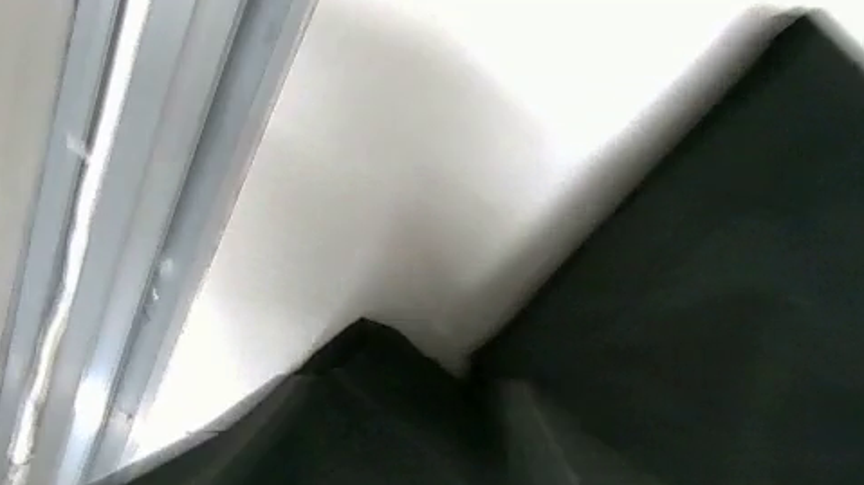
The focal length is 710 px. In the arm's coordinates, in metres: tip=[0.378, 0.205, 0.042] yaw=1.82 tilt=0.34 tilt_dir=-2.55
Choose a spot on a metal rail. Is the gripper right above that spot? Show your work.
Metal rail: pixel (154, 179)
Going straight down, the gripper lands at: (424, 306)
Gap right in the image ≈ -0.074 m
Gap up in the image ≈ 0.024 m
Image right, in the arm's axes = (cos(yaw), sin(yaw)) = (cos(1.82), sin(1.82)) = (-0.247, 0.969)
Image up, in the arm's axes = (-sin(yaw), cos(yaw)) = (-0.969, -0.247)
Move = gap right × image right + gap up × image up = -0.074 × (-0.247, 0.969) + 0.024 × (-0.969, -0.247) = (-0.005, -0.078) m
Goal = tip + move = (0.378, 0.205) + (-0.005, -0.078) = (0.373, 0.127) m
Length of the move = √((-0.005)² + (-0.078)²) = 0.078 m
Lined up (within 0.02 m)? 0.078 ≥ 0.02, so no
